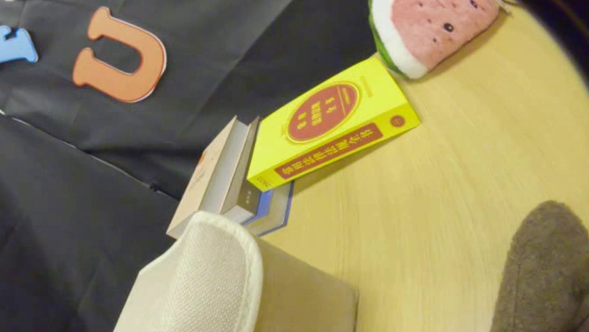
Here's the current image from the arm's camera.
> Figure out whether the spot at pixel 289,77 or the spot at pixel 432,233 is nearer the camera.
The spot at pixel 432,233
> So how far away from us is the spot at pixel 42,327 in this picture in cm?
49.9 centimetres
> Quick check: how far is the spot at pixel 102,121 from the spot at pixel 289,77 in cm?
66.9 centimetres
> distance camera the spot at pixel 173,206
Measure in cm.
98.0 centimetres
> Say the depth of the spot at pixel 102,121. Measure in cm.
84.3 centimetres
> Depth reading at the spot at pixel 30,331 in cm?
46.1 centimetres
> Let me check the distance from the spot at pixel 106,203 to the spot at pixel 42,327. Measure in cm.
58.1 centimetres
